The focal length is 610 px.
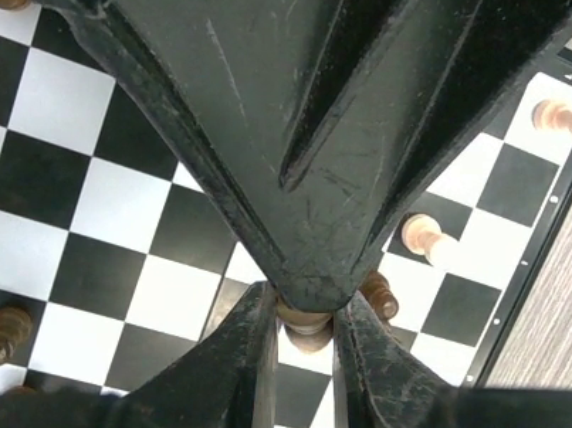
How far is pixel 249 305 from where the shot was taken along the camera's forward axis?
0.126m

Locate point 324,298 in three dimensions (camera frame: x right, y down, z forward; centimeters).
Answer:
(0.7, 1.5, 11.2)

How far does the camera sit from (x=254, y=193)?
92mm

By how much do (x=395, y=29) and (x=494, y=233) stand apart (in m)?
0.219

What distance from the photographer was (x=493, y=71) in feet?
0.271

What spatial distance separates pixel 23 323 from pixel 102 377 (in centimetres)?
4.1

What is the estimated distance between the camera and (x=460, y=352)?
0.290 metres

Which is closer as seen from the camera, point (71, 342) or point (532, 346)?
point (71, 342)

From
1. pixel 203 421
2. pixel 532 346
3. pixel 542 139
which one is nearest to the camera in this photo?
pixel 203 421

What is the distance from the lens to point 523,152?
26.8 cm

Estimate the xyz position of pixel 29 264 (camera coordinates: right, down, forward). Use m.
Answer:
(-0.102, 0.020, 0.247)

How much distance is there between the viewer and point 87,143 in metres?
0.238

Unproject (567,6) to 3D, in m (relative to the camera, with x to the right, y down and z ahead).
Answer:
(0.034, -0.025, 0.073)

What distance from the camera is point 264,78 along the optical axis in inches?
3.16

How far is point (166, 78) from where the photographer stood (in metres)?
0.074

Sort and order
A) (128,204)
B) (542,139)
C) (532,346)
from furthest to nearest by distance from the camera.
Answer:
(532,346) → (542,139) → (128,204)

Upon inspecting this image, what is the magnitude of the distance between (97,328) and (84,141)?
78 mm

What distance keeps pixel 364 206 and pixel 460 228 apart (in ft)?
0.607

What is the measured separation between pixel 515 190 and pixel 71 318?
200 mm

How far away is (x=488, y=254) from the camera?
0.913 ft

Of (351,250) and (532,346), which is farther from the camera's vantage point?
(532,346)

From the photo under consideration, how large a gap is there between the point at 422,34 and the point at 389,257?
197 millimetres

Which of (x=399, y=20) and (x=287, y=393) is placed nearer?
(x=399, y=20)
